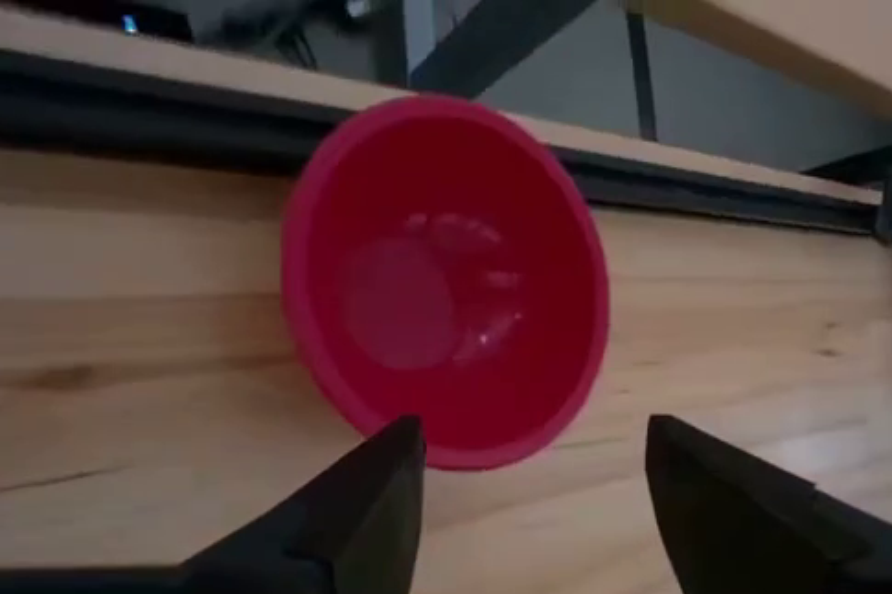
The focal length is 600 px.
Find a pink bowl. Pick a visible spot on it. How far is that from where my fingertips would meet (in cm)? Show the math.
Where the fingertips would meet: pixel (545, 440), depth ≈ 11.0 cm
Pink bowl: pixel (446, 276), depth ≈ 24.8 cm
Forward = object depth - fingertip depth = 24.8 - 11.0 = 13.8 cm
Right of the fingertips ≈ -2.8 cm
Down from the fingertips ≈ -4.4 cm
Straight-line distance = √(forward² + right² + down²) = √(13.8² + (-2.8)² + (-4.4)²) = 14.8 cm
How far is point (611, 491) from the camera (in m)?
0.30
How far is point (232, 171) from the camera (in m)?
0.21
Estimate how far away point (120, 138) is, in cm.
18.4
